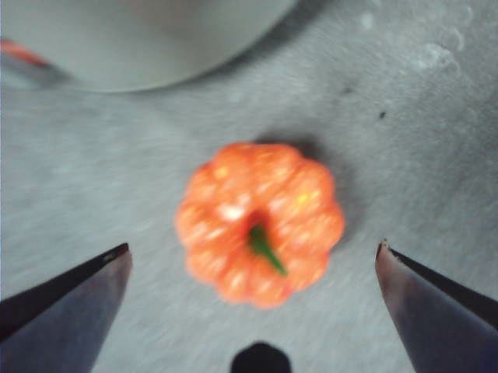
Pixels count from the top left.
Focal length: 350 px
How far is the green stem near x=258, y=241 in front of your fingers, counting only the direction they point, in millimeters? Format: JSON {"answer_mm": 29}
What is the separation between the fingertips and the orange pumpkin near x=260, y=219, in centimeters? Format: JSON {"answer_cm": 3.3}
